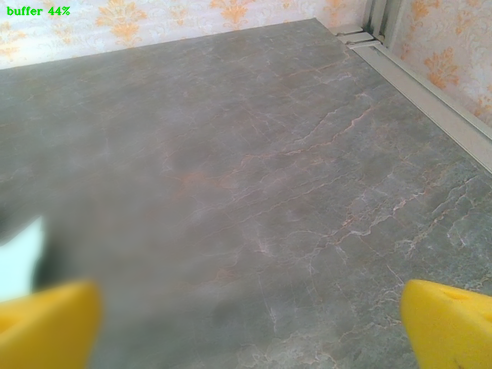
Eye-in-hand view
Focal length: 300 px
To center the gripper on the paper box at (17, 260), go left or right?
Left.

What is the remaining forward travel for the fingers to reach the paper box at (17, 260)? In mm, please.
67 mm.

